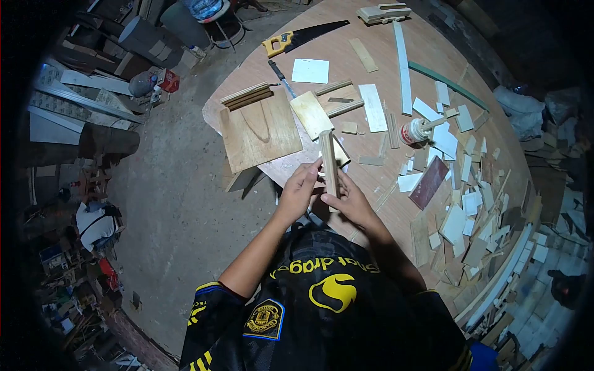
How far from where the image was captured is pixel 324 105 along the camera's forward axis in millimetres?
636

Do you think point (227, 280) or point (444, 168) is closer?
point (227, 280)

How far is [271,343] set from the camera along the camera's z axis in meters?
0.166

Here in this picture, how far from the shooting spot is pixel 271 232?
0.366 meters

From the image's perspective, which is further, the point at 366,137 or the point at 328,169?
the point at 366,137

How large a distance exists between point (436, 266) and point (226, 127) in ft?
3.605

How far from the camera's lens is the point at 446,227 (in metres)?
0.635

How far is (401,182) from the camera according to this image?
0.670m

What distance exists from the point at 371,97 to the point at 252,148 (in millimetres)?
488

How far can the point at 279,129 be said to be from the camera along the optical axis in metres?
0.654

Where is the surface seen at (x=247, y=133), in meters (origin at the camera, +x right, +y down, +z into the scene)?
(-0.223, -0.218, 0.658)

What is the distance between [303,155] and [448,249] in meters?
0.778

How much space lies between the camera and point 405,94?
61.6 cm

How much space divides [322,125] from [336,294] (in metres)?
0.540

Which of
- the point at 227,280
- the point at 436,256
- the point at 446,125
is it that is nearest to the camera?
the point at 227,280

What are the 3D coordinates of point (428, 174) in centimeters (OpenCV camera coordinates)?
(47.9, -6.8, 64.1)

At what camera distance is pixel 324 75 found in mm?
629

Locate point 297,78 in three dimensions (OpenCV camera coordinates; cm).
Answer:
(-3.8, -43.1, 63.4)

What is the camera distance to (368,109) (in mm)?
639

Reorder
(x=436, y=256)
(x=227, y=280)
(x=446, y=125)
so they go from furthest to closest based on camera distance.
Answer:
(x=436, y=256) > (x=446, y=125) > (x=227, y=280)

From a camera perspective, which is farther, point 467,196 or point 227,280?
point 467,196

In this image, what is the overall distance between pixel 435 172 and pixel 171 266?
236.4 centimetres

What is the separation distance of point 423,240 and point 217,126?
0.952 metres
